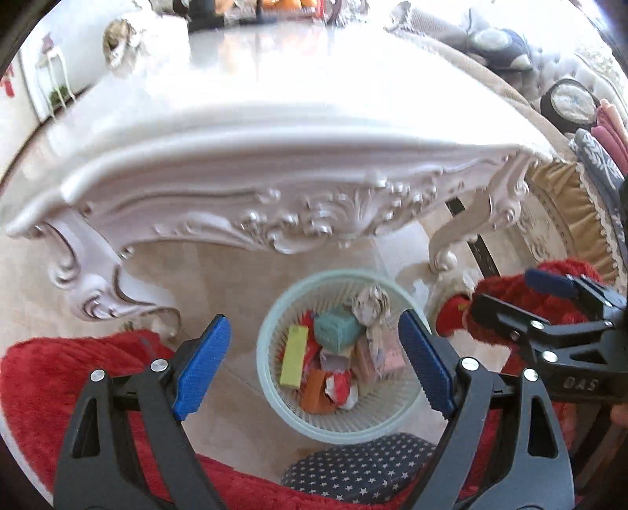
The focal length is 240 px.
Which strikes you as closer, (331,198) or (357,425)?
(331,198)

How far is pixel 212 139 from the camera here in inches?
4.70

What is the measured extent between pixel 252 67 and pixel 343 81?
3.28 inches

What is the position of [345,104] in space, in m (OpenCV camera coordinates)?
(0.020, -0.096, 0.133)

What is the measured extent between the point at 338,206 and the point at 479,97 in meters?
0.28

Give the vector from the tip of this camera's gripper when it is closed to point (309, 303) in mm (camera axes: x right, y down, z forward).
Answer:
(-7, 43, 250)

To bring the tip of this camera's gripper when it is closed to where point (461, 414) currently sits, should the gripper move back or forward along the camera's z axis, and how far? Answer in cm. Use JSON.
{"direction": "back", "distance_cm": 8.5}

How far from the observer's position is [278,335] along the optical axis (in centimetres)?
33.7

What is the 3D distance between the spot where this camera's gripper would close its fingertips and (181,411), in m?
0.09

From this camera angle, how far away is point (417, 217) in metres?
0.33

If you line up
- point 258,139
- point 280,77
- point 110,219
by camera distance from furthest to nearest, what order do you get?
point 110,219 > point 280,77 > point 258,139

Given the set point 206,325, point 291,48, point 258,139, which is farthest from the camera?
point 206,325

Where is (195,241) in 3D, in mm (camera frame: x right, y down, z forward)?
(-132, -15, 247)

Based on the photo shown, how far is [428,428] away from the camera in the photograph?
0.44m

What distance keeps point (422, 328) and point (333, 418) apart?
32.0 centimetres

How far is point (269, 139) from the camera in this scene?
0.13 meters

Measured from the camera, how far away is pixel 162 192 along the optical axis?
0.572 feet

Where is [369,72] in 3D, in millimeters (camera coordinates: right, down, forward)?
(54, -175, 179)

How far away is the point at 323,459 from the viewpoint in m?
0.29

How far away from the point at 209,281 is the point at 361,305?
0.40 metres

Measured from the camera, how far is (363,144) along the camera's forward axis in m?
0.14

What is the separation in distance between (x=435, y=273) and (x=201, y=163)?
66.1 cm

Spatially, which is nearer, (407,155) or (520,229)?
(407,155)

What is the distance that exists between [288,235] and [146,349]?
0.926 feet

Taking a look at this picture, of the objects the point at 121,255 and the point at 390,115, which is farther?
the point at 121,255

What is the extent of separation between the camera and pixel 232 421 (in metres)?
0.42

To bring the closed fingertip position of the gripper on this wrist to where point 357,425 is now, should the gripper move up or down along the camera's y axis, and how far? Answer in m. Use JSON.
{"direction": "down", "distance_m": 0.208}
